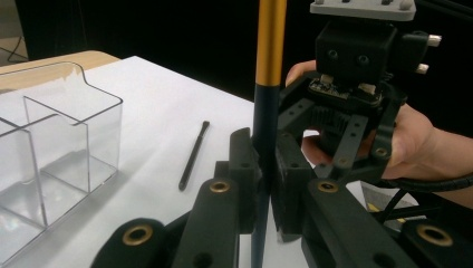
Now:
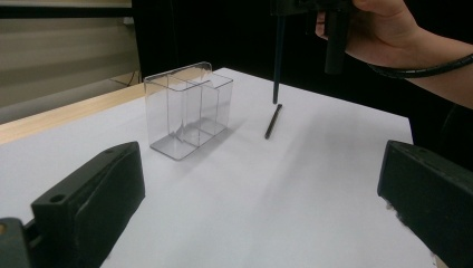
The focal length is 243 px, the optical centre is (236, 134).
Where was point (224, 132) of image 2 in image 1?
[112, 181]
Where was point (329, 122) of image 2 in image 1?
hidden
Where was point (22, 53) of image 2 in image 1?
out of view
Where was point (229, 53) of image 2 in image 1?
[149, 32]
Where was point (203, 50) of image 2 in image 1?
[117, 24]
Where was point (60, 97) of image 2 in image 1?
out of view
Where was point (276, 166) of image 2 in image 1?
hidden
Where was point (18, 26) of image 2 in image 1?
out of view
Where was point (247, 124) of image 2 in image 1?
[153, 160]
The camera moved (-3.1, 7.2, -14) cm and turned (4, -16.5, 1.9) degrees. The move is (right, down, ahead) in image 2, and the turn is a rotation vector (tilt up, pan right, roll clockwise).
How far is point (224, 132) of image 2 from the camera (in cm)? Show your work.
Same point in image 1: (112, 181)
Lens distortion: small
With the camera's turn undone = (112, 181) rotated by (-4, 16.5, -1.9) degrees = (191, 196)
Disparity in y = 196 - 132 = 64 px
Pixels from centre = 196 - 134 = 62 px
Depth = (focal length · move down - pixels from centre · move ahead) / disparity = (243 · 7.2 - 62 · (-14)) / 64 = (1749.6 - (-868)) / 64 = 2617.6 / 64 = 40.9 cm
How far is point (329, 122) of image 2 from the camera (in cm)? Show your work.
Same point in image 1: hidden, so can't triangulate
Depth ≈ 48.9 cm
